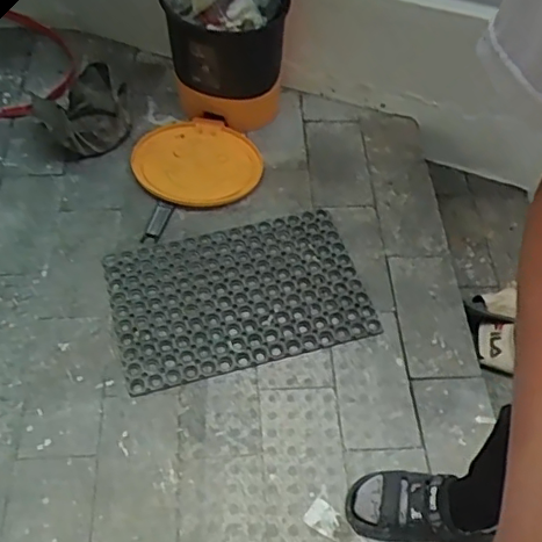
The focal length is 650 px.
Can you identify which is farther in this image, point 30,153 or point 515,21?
point 30,153

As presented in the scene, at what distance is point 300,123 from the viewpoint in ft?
5.97

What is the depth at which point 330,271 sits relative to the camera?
4.849 feet

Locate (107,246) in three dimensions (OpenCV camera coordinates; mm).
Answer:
(-390, -58, 1536)

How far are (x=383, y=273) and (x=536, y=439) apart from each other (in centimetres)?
119.3

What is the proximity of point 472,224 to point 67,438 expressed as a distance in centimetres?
122.8

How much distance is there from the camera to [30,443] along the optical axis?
4.038 ft

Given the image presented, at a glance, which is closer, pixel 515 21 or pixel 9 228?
pixel 515 21

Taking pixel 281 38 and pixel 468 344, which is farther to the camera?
pixel 281 38

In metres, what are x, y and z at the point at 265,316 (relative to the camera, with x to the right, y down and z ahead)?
(-0.013, 0.098, 1.395)

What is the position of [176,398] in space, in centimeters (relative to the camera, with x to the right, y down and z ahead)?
(-18.7, 25.4, 127.8)

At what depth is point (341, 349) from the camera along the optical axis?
134.0 centimetres

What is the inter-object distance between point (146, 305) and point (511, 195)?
1.12 m

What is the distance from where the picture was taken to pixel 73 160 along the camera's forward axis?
1.64 m

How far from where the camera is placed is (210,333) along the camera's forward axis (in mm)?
1372

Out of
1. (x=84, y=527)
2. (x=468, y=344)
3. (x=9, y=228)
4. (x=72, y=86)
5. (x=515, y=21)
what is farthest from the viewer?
(x=72, y=86)

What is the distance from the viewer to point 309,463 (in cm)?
121.4

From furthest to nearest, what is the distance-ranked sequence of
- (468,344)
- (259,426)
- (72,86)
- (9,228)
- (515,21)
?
1. (72,86)
2. (9,228)
3. (468,344)
4. (259,426)
5. (515,21)

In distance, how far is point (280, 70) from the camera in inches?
65.66

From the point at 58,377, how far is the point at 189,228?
457mm

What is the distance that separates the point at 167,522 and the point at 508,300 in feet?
2.94

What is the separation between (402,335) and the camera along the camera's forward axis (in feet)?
4.52

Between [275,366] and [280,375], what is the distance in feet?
0.07
